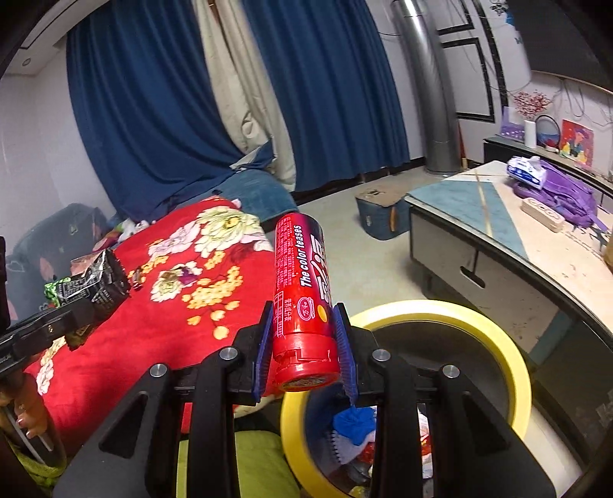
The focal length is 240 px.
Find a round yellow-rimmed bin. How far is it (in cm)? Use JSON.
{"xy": [420, 310], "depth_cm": 26.9}
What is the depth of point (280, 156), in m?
1.771
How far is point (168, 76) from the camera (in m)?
1.176
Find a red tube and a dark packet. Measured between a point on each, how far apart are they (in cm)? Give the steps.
Red tube: at (305, 355), depth ≈ 8.6 cm
Dark packet: at (105, 284), depth ≈ 11.7 cm
Difference across the image ≈ 13.8 cm
Depth difference = 11.7 − 8.6 = 3.1 cm
Total distance = √(difference across the image² + depth difference²) = √(13.8² + 3.1²) = 14.1 cm
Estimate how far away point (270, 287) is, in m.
0.273
